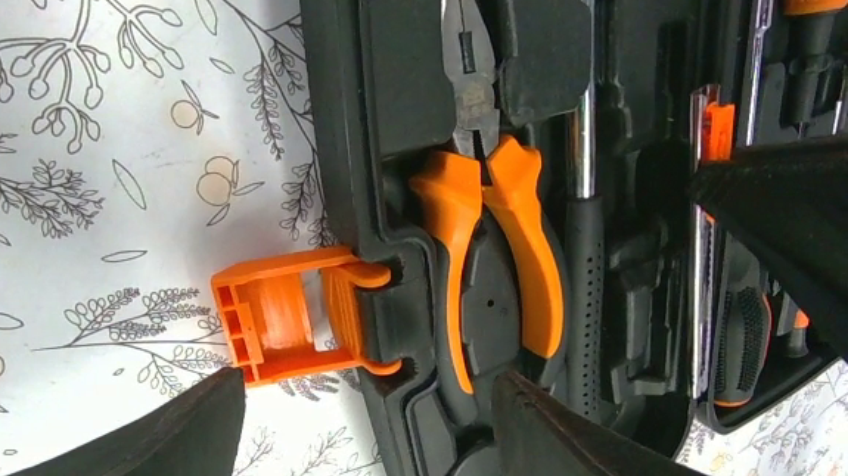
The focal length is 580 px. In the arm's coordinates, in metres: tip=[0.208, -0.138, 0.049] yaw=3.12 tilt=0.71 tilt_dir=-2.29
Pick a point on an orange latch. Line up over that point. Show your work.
Orange latch: at (260, 294)
Where the gripper would land: (319, 341)
Gap right in the picture ~ -0.016 m
Gap up in the picture ~ 0.017 m
Picture right, in the arm's axes = (cos(yaw), sin(yaw)) = (cos(3.12), sin(3.12)) = (-1.000, 0.022)
Picture up, in the arm's axes = (-sin(yaw), cos(yaw)) = (-0.022, -1.000)
Move = gap right * picture right + gap up * picture up = -0.016 * (-1.000, 0.022) + 0.017 * (-0.022, -1.000) = (0.016, -0.017) m
Target = tip + move = (0.208, -0.138) + (0.016, -0.017) = (0.224, -0.155) m
Distance to move = sqrt(0.016**2 + (-0.017)**2) = 0.023 m
Already lined up (within 0.02 m)? 0.023 >= 0.02, so no
